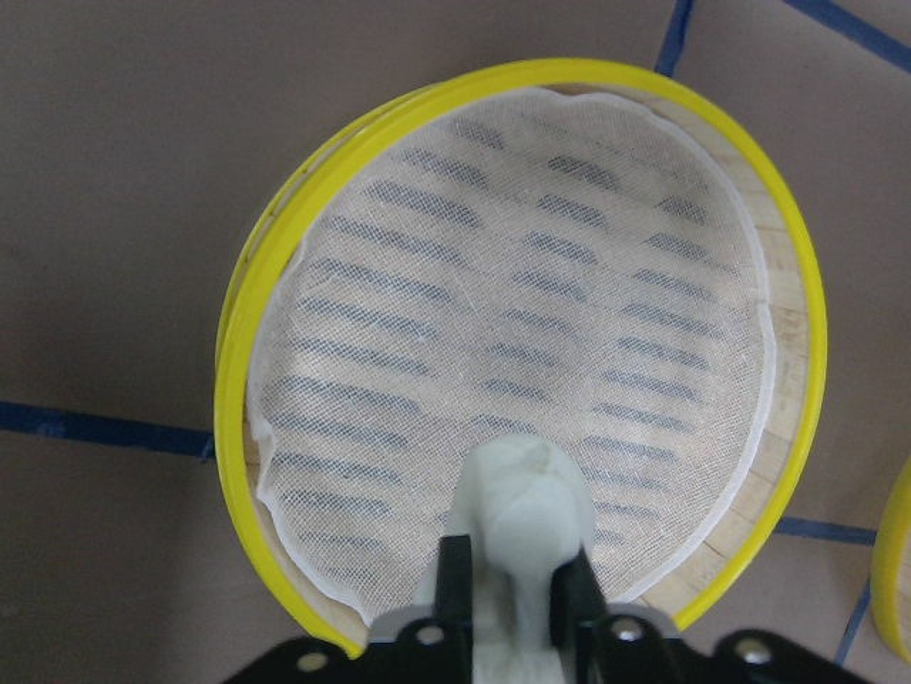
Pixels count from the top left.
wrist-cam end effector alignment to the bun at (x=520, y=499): right: 0.2 centimetres and up: 2.0 centimetres
